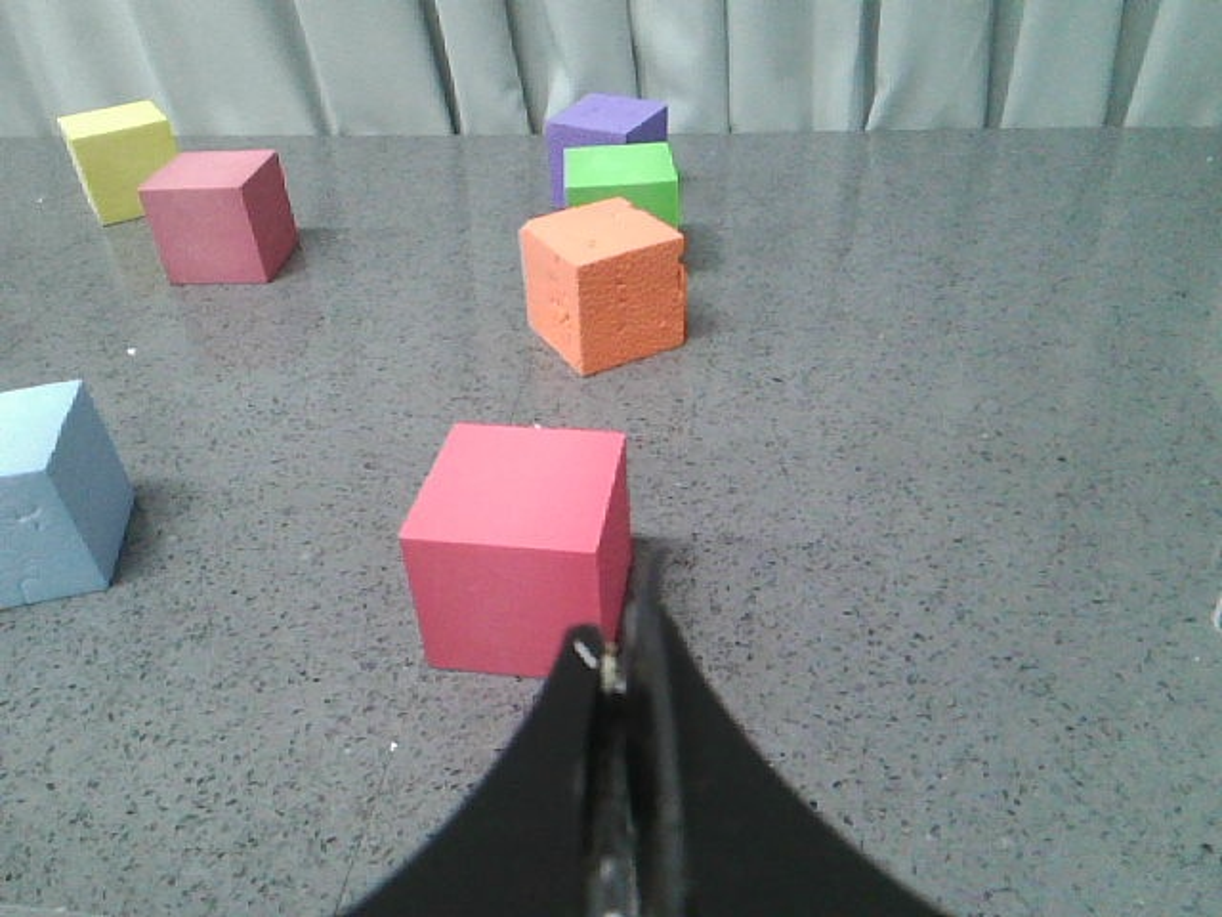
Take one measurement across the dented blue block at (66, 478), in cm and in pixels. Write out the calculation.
Actual size ≈ 8.2 cm
Endpoints: (66, 381), (66, 597)
Size in the image = 597 - 381 = 216 px
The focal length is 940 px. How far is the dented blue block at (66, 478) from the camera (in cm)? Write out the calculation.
Depth = focal length * actual size / size in the image = 940 * 8.2 / 216 = 35.7 cm
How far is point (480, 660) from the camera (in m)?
0.31
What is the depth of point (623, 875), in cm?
10.0
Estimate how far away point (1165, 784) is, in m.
0.27
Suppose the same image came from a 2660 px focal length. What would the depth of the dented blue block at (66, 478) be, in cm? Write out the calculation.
Depth = focal length * actual size / size in the image = 2660 * 8.2 / 216 = 101.0 cm
